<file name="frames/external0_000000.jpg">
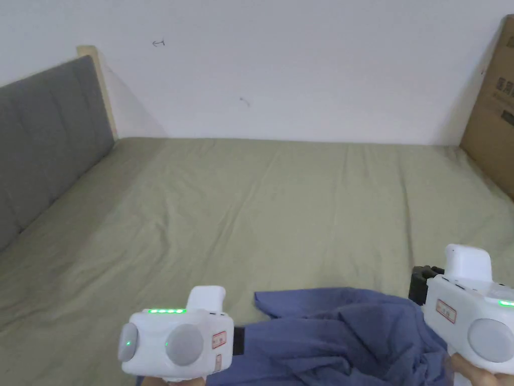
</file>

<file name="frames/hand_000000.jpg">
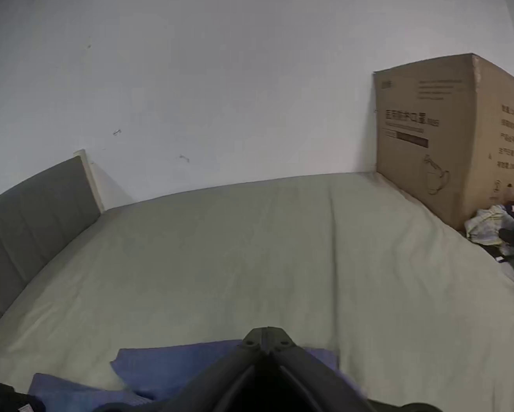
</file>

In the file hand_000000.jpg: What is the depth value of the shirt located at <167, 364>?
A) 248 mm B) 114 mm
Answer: A
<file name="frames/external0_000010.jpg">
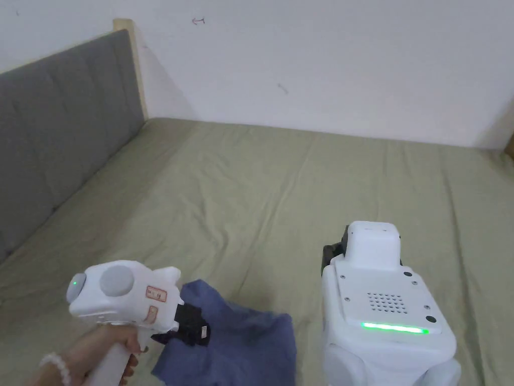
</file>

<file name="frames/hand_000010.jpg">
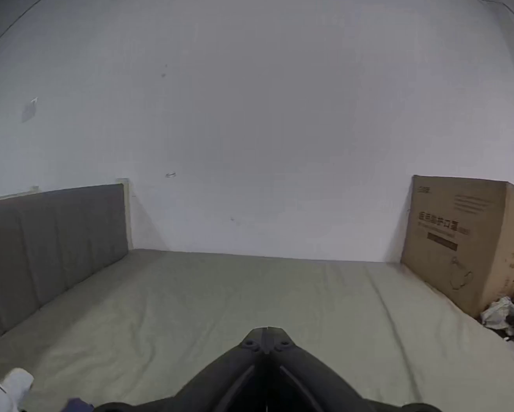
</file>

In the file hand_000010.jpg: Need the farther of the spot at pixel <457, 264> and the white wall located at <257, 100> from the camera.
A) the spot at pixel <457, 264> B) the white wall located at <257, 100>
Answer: B
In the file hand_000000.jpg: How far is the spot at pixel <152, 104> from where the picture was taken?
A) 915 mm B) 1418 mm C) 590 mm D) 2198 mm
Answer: A
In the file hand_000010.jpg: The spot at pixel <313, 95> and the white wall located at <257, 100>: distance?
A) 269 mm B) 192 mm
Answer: A
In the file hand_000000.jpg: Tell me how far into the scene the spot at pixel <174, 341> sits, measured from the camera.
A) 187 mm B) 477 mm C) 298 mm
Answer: C
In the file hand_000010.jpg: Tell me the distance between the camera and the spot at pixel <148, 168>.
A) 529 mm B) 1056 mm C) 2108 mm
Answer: B
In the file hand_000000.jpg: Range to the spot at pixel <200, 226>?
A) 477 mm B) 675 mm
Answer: B
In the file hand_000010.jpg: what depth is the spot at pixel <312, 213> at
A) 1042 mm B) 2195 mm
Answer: A
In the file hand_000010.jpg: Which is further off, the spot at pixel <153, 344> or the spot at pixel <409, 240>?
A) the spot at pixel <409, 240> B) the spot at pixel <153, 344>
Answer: A
